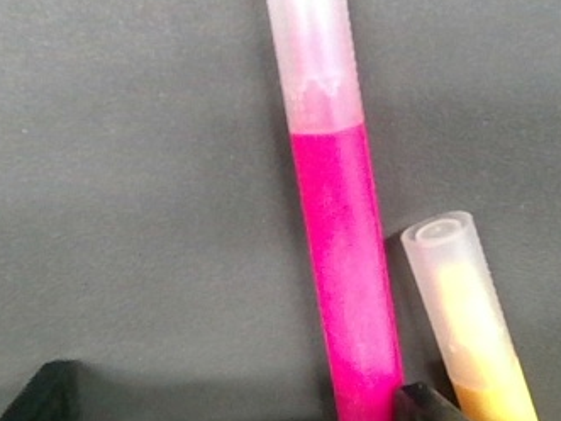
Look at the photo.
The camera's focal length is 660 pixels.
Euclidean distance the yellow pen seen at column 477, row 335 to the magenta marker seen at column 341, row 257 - 34 millimetres
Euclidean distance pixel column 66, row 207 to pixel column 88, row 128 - 18 millimetres
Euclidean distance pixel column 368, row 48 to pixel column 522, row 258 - 58 millimetres
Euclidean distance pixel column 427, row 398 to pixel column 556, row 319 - 38 millimetres
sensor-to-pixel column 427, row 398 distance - 135 millimetres
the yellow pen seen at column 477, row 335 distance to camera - 138 millimetres
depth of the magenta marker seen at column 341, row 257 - 131 millimetres
